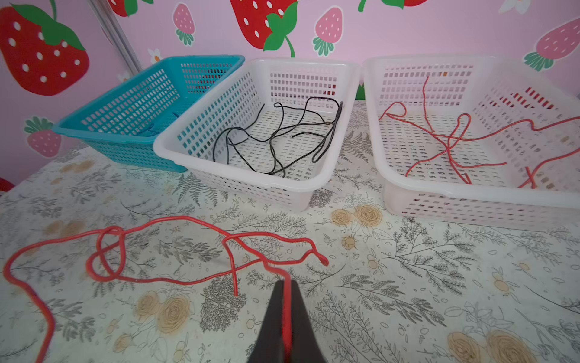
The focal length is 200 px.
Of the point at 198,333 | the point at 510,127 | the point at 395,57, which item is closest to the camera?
the point at 198,333

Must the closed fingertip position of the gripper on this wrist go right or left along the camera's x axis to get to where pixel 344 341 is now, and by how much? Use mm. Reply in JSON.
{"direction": "right", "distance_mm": 62}

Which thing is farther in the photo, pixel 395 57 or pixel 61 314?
pixel 395 57

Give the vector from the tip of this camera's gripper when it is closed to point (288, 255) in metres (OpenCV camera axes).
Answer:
(0.003, 0.052, 0.186)

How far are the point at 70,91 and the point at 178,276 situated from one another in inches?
24.76

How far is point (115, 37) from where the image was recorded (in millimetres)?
626

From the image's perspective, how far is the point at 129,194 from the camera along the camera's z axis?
389mm

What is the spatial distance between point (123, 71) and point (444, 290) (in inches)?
37.97

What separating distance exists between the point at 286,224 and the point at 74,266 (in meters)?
0.32

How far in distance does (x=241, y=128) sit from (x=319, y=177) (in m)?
0.29

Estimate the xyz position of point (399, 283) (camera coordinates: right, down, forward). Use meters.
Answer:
(0.135, 0.120, 0.243)

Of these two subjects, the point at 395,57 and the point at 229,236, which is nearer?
the point at 229,236

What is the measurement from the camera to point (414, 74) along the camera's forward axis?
43.0 centimetres

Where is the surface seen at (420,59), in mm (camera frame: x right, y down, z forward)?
(274, -223, 414)

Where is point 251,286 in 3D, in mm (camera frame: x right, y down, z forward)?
(-44, 131, 258)

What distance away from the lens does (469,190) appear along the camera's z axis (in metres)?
0.20

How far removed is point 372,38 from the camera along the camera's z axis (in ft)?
1.55

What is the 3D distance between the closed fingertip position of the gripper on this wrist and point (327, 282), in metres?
0.18

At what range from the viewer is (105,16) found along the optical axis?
1.951ft

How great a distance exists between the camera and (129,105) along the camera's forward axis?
0.49 meters

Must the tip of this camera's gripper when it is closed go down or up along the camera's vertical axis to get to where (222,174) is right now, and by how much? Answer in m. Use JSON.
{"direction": "up", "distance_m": 0.053}

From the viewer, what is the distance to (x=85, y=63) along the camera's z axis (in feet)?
1.90

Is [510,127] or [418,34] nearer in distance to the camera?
[510,127]

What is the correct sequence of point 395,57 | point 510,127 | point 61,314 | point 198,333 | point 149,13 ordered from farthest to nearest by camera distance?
point 149,13, point 395,57, point 510,127, point 61,314, point 198,333

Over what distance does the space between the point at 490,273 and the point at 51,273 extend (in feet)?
1.94

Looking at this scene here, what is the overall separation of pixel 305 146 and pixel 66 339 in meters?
0.42

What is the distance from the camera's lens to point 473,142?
0.38 metres
